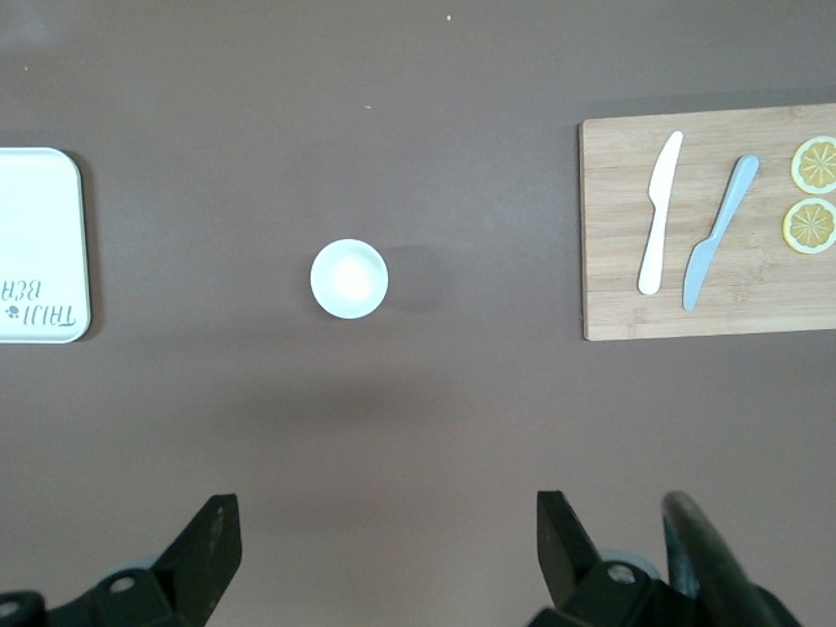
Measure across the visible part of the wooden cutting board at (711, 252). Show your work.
Physical size ~ 23.8 cm
Opposite edges: (705, 113), (715, 333)
Apparent size = sqrt((715 - 705)**2 + (333 - 113)**2) = 220 px
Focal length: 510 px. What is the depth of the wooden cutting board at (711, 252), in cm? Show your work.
Depth = focal length * physical size / apparent size = 510 * 23.8 / 220 = 55.2 cm
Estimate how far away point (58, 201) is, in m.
0.568
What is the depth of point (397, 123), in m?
0.553
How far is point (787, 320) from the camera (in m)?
0.556
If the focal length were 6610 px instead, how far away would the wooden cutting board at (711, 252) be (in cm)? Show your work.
Depth = focal length * physical size / apparent size = 6610 * 23.8 / 220 = 715.1 cm
